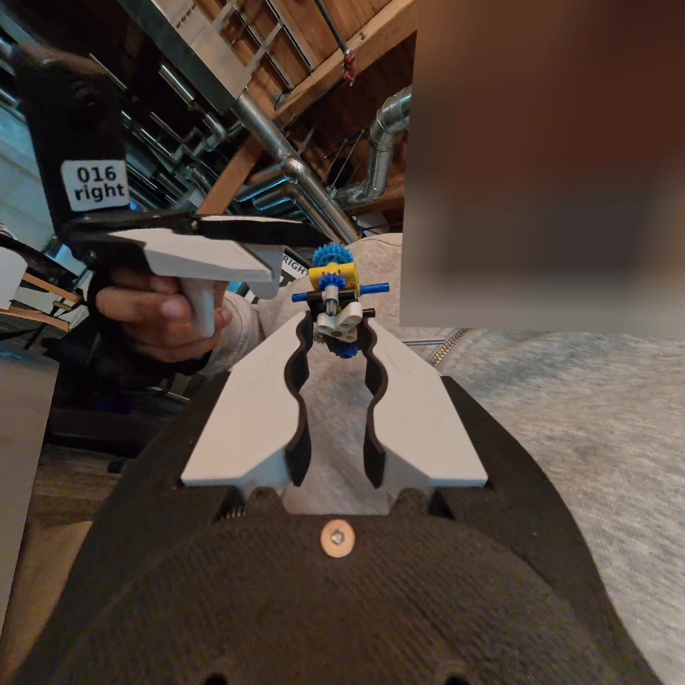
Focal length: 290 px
**By what amount is pixel [313, 223] deeper than pixel [26, 108] (centimetres)? Digits only.**
295.0

**Estimate the distance between the camera and pixel [267, 187]. Answer in centimetres. Digits only.**
283.7

**distance camera pixel [304, 502]
Answer in centimetres. Digits only.**
20.7

**When you look at this photo, can you tell me which of the two, pixel [188, 245] or pixel [28, 25], is positioned farther away from the camera that took it?**
pixel [28, 25]

**Is the separation between pixel [228, 359] and the camera under 60 cm? Answer yes or no.**
yes

